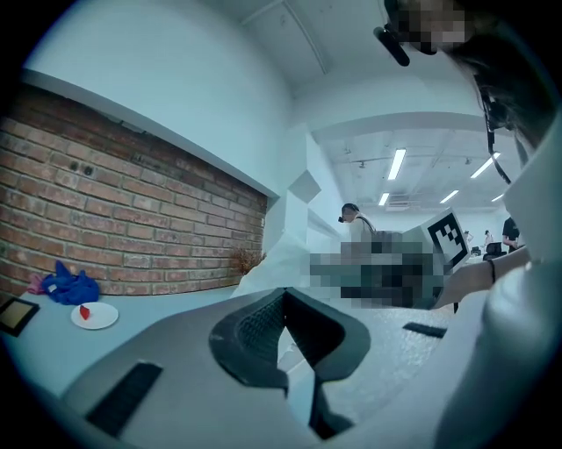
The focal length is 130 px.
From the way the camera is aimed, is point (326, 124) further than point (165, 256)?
Yes

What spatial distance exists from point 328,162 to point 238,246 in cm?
272.9

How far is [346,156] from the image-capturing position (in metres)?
2.565

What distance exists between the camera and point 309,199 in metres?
1.268

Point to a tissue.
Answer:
(269, 262)

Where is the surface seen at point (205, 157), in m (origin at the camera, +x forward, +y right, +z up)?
(0.555, -0.373, 0.326)

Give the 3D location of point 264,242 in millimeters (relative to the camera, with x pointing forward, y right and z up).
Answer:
(1012, -131, -144)

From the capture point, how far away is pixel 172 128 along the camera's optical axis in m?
0.363

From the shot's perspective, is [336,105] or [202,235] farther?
[336,105]

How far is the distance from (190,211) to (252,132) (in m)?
0.614

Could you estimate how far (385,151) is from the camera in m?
2.180

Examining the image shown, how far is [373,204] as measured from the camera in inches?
179.96

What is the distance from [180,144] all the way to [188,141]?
0.167ft

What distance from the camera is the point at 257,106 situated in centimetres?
77.8

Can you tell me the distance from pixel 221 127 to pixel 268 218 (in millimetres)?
693

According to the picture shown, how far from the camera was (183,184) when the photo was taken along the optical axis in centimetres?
54.0

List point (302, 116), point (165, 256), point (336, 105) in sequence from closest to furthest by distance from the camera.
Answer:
point (165, 256) < point (336, 105) < point (302, 116)

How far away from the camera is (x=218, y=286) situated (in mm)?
676
